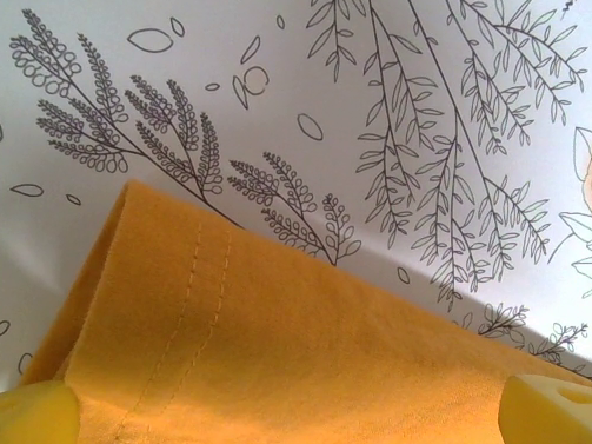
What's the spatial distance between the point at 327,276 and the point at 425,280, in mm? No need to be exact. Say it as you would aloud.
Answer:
Thirty-five millimetres.
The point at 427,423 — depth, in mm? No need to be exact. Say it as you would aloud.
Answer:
One hundred eleven millimetres.
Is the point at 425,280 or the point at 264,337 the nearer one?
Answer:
The point at 264,337.
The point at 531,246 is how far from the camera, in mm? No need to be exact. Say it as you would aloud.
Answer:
One hundred thirty-six millimetres.
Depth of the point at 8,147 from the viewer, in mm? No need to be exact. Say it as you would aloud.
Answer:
Ninety-one millimetres.
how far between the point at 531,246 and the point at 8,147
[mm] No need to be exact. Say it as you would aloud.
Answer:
One hundred thirty-seven millimetres.
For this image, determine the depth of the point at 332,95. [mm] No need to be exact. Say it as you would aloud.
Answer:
One hundred nine millimetres.
